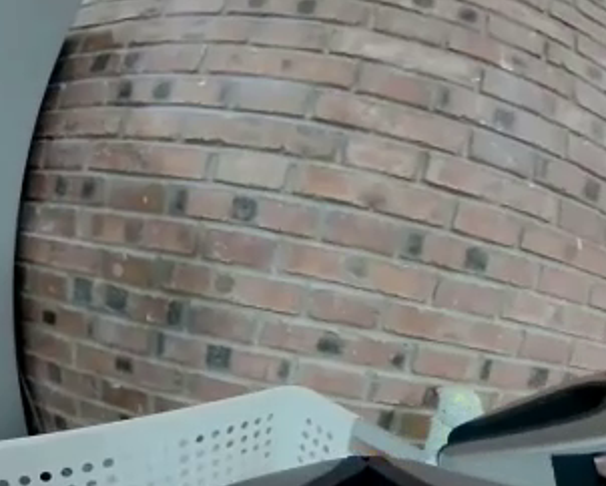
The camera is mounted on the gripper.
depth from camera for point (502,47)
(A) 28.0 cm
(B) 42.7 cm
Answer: B
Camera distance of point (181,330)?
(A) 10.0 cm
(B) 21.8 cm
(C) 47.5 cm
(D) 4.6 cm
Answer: C
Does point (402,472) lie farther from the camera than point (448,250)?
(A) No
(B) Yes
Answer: A
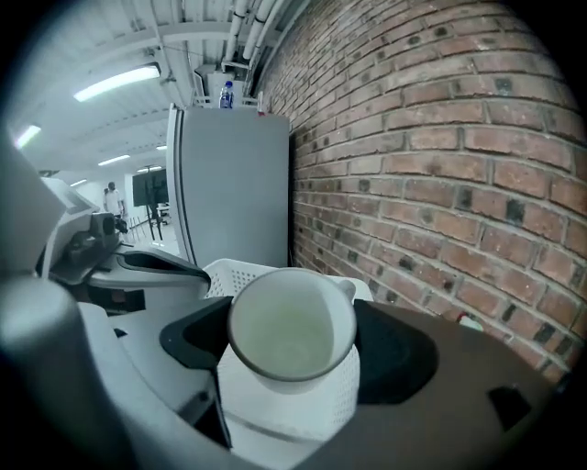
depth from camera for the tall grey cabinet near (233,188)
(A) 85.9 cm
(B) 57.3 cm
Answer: B
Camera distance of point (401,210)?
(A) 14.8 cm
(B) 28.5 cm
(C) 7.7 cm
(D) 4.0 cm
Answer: B
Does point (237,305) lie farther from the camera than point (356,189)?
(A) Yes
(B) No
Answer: B
